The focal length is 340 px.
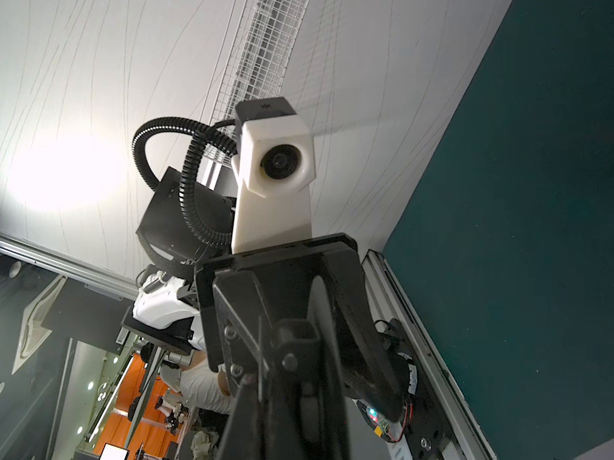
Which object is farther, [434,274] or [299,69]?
[299,69]

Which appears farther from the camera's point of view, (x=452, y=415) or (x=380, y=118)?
(x=380, y=118)

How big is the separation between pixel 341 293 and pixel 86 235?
0.79 m

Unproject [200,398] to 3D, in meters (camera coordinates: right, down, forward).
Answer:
(-0.532, 0.769, 1.666)

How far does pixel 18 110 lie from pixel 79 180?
0.18 metres

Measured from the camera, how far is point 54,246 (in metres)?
0.76

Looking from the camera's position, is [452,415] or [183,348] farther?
[183,348]

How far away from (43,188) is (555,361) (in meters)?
0.93

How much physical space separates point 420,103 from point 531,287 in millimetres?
388

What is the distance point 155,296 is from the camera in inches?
17.59

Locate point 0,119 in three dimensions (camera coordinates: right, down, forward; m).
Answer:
(-0.672, -0.224, 0.637)

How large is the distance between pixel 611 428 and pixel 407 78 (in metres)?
0.53

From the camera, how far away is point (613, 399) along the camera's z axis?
0.31 meters

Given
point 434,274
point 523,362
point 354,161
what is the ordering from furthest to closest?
point 354,161 > point 434,274 > point 523,362

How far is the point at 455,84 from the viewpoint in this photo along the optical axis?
0.66 metres

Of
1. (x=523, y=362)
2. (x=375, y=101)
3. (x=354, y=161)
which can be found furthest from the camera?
(x=354, y=161)

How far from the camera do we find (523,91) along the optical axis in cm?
50.2

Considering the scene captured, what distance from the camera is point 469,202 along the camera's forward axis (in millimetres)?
532

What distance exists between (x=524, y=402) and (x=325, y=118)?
0.49 metres

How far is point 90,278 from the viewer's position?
77.2cm

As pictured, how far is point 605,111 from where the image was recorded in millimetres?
385

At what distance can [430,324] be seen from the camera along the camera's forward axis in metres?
0.53

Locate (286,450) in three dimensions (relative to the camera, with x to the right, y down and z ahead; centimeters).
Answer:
(-0.5, 4.1, 7.1)
